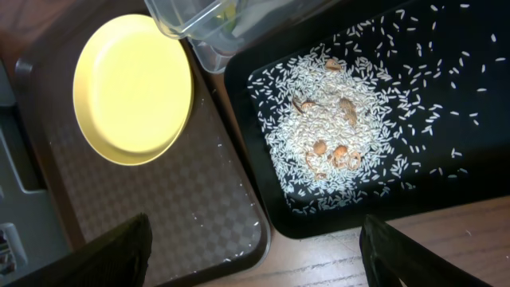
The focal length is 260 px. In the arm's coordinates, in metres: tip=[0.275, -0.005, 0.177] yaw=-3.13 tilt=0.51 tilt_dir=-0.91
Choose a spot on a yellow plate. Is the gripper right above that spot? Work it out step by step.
Yellow plate: pixel (131, 84)
Spot straight below the gripper: (311, 171)
Offset right in the image ≈ -0.233 m
Offset up in the image ≈ 0.104 m
Image right, in the arm's axes = (cos(yaw), sin(yaw)) = (cos(-3.13), sin(-3.13)) = (-1.000, -0.012)
Image up, in the arm's axes = (-sin(yaw), cos(yaw)) = (0.012, -1.000)
Move = offset right × image right + offset up × image up = -0.233 × (-1.000, -0.012) + 0.104 × (0.012, -1.000) = (0.234, -0.101) m
Goal = tip + move = (0.275, -0.005) + (0.234, -0.101) = (0.509, -0.106) m
Distance to move = √(0.234² + (-0.101)²) = 0.255 m
Lined up (within 0.02 m)? 0.255 ≥ 0.02, so no
